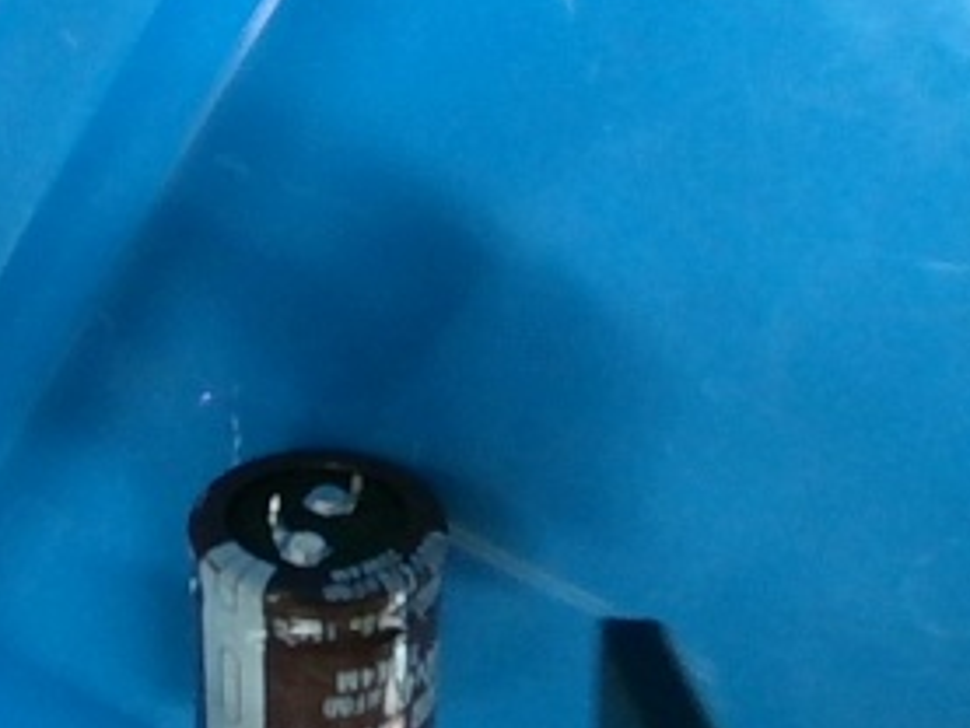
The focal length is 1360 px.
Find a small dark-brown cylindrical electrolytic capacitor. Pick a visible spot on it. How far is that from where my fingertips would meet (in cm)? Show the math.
Where the fingertips would meet: at (248, 709), depth ≈ 16.4 cm
Small dark-brown cylindrical electrolytic capacitor: at (323, 670), depth ≈ 14.6 cm
Ahead = object depth - fingertip depth = 14.6 - 16.4 = -1.8 cm
Right of the fingertips ≈ 0.9 cm
Down from the fingertips ≈ -1.1 cm
Straight-line distance = √(ahead² + right² + down²) = √((-1.8)² + 0.9² + (-1.1)²) = 2.3 cm
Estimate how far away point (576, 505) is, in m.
0.17
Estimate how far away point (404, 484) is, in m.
0.16
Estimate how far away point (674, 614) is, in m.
0.17
